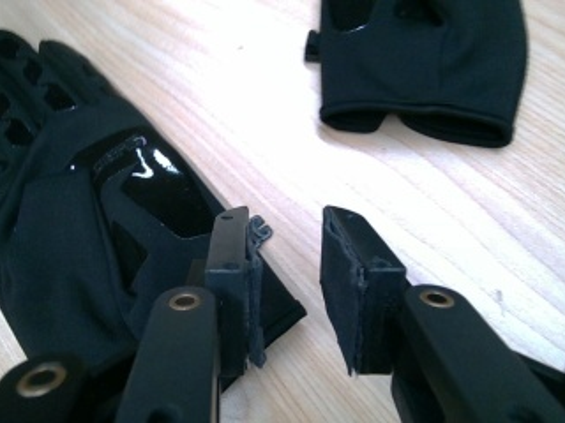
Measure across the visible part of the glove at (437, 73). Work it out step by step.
True span ≈ 8.9 cm
Opposite edges: (322, 73), (523, 73)
Span in pixels = 523 - 322 = 201 px
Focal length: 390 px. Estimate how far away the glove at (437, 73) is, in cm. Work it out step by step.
Distance from the camera = focal length * true span / span in pixels = 390 * 8.9 / 201 = 17.3 cm
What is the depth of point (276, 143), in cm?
18.1
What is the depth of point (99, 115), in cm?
18.0
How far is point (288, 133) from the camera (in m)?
0.18
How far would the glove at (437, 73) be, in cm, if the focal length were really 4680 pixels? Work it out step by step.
Distance from the camera = focal length * true span / span in pixels = 4680 * 8.9 / 201 = 207.2 cm
